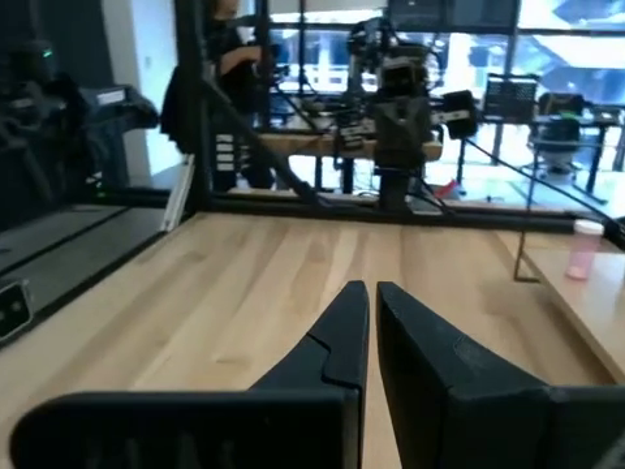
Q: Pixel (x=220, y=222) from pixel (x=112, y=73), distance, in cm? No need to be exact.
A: My estimate is 370 centimetres.
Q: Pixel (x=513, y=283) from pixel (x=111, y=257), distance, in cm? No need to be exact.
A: My estimate is 55 centimetres.
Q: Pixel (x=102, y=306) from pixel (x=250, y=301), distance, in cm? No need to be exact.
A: My estimate is 16 centimetres.
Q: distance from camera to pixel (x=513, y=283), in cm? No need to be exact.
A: 52 centimetres.
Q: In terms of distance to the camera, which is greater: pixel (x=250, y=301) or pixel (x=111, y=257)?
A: It would be pixel (x=111, y=257).
